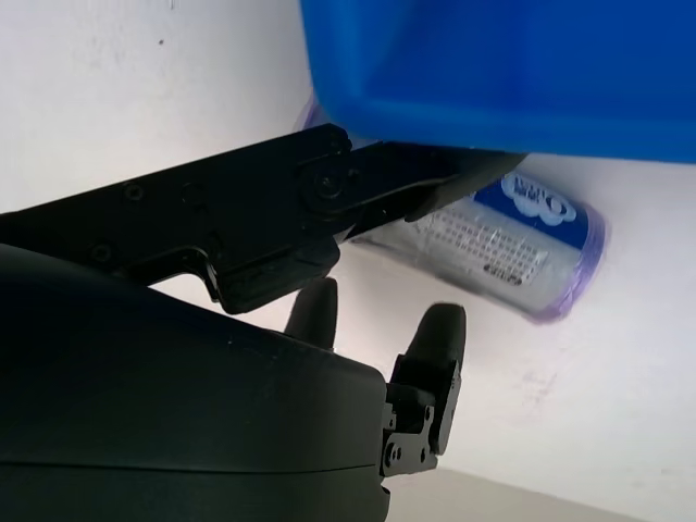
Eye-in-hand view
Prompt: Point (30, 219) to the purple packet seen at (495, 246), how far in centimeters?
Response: ~11.8cm.

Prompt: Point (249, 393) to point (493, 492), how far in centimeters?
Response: ~47.5cm.

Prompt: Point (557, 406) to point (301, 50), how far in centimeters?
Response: ~28.2cm.

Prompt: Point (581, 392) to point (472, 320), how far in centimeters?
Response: ~9.9cm.

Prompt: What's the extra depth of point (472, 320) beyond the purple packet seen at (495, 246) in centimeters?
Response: ~11.5cm.

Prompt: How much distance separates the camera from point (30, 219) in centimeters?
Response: ~6.7cm.

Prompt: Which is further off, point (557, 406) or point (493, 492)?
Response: Point (493, 492).

